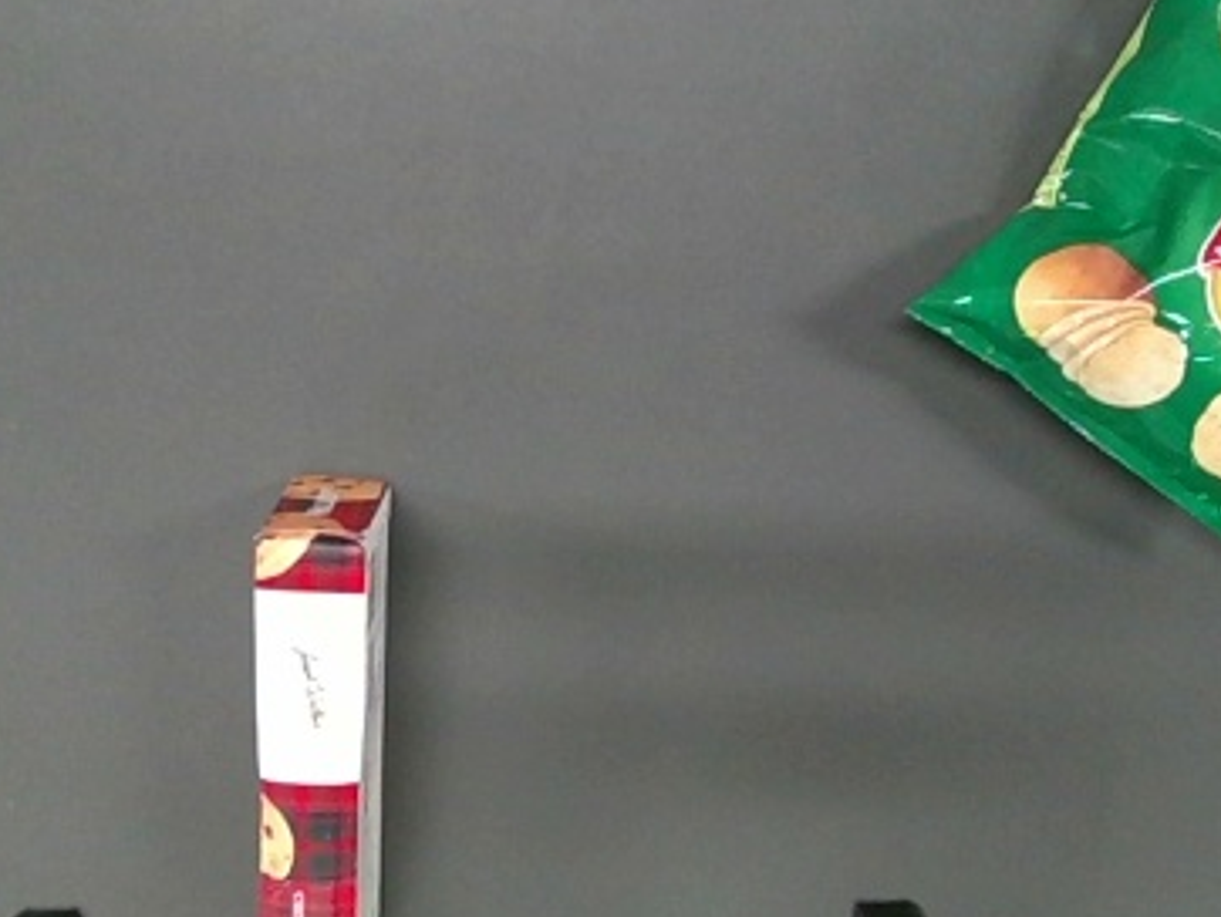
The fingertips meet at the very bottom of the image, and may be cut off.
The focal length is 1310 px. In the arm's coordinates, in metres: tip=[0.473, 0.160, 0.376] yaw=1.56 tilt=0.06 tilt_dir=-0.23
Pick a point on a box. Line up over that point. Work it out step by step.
Box: pixel (325, 537)
Going straight down, the gripper lands at: (532, 409)
Offset right in the image ≈ -0.072 m
Offset up in the image ≈ -0.032 m
Image right, in the arm's axes = (cos(yaw), sin(yaw)) = (cos(1.56), sin(1.56)) = (0.011, 1.000)
Image up, in the arm's axes = (-sin(yaw), cos(yaw)) = (-1.000, 0.011)
Move = offset right × image right + offset up × image up = -0.072 × (0.011, 1.000) + (-0.032) × (-1.000, 0.011) = (0.031, -0.072) m
Target = tip + move = (0.473, 0.160) + (0.031, -0.072) = (0.504, 0.088) m
Length of the move = √(0.031² + (-0.072)²) = 0.078 m
Lined up to begin with (within 0.02 m)? 0.078 ≥ 0.02, so no
